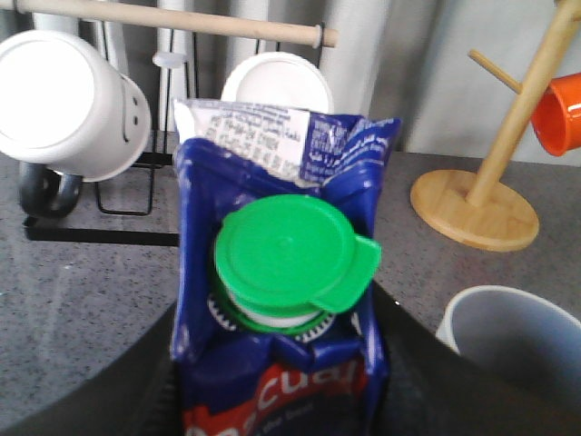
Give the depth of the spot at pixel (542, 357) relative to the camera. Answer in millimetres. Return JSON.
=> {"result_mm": 245}
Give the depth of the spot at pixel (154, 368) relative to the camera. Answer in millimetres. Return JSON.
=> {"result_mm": 75}
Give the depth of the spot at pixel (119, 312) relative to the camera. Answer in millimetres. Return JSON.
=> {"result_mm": 321}
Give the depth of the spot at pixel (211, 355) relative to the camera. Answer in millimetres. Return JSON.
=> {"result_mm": 83}
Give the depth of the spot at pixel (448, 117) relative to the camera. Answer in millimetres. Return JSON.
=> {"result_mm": 555}
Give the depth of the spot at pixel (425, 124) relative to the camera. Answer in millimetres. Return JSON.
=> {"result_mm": 565}
